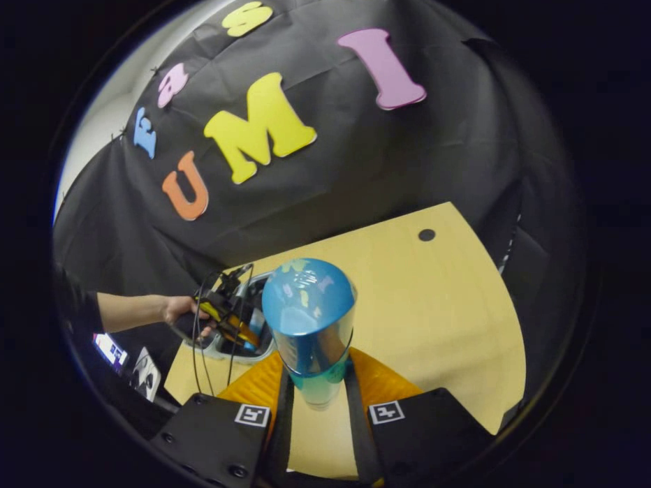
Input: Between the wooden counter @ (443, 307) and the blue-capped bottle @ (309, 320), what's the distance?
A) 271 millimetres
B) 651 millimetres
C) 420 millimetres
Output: C
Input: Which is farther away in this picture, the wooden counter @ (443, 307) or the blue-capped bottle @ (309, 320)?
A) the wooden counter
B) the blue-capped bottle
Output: A
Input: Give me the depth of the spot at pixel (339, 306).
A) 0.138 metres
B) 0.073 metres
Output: B
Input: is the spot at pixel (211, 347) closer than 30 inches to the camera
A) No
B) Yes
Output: B
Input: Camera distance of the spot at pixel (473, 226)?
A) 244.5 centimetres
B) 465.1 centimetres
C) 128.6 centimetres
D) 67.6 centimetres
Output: D
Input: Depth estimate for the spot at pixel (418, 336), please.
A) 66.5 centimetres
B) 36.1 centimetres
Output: B
